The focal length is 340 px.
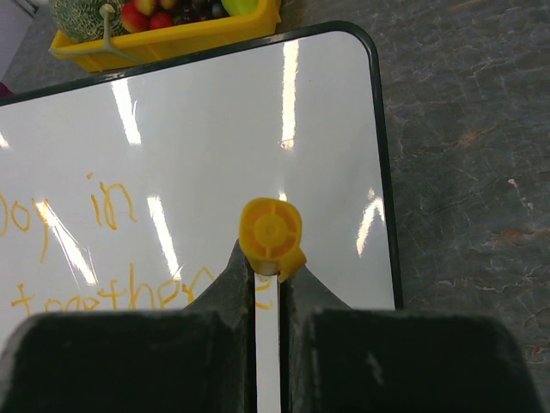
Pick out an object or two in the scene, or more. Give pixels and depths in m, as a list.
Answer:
- marker [271, 233]: 0.076 m

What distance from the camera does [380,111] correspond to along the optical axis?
209 mm

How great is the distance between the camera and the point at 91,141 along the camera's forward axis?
9.56 inches

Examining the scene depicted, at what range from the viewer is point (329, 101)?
0.209 m

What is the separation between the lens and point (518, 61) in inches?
12.97

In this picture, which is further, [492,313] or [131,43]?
[131,43]

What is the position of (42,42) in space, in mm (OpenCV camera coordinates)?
(-467, -332, 672)

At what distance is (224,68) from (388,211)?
14.1 cm

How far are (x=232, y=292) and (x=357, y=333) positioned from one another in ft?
0.229

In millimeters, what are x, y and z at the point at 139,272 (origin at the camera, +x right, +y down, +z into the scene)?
(-103, 50, 258)

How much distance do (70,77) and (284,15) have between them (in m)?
0.402

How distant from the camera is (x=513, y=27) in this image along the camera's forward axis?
1.128 ft

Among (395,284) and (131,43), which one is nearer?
(395,284)

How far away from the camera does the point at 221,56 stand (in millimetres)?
214

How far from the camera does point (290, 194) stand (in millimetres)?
222

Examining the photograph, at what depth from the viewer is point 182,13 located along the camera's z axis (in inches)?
19.07

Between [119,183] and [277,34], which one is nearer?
[277,34]

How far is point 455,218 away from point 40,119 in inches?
13.63
